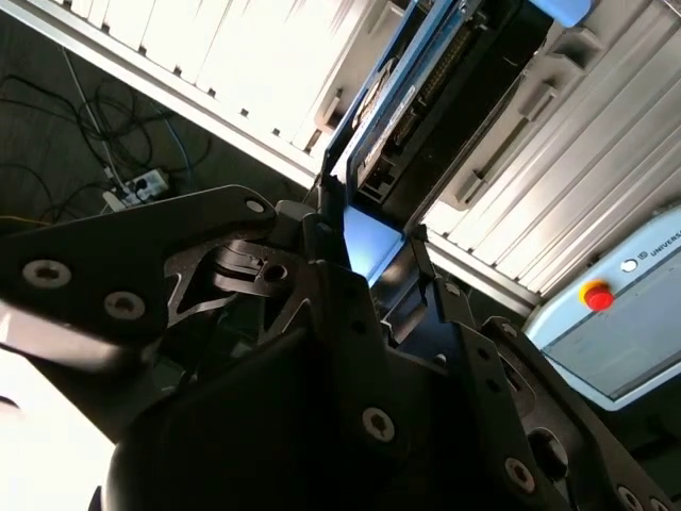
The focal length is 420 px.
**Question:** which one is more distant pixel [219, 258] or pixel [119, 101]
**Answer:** pixel [119, 101]

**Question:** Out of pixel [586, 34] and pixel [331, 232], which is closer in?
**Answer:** pixel [331, 232]

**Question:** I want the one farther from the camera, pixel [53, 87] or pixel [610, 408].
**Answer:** pixel [53, 87]

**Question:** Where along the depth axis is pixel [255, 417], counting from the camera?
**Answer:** 6.5 centimeters

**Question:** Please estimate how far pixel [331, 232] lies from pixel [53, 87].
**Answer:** 149.9 centimeters

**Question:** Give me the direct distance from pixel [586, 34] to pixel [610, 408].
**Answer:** 52.0 centimeters

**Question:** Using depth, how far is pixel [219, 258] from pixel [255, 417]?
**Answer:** 4.8 centimeters

